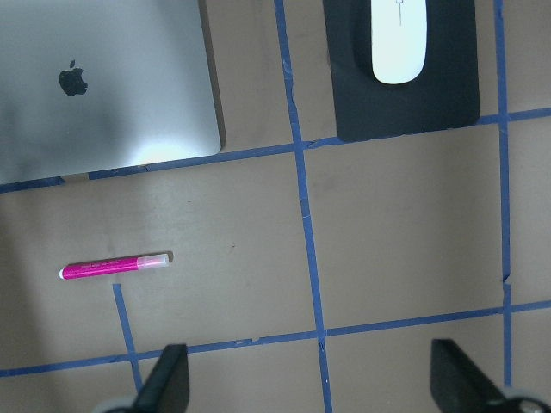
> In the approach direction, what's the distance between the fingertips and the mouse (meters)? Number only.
0.279
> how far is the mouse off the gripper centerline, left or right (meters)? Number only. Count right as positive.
+0.113
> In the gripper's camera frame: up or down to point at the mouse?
up
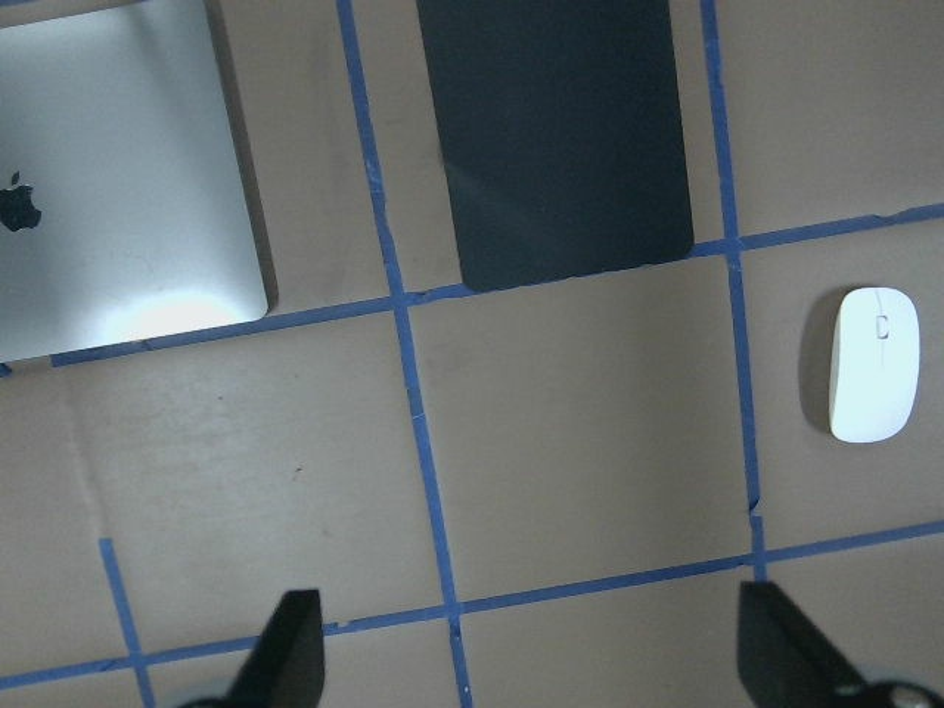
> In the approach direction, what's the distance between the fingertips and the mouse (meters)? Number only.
0.317
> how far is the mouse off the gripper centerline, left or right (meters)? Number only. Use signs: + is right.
+0.263
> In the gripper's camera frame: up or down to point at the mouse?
up
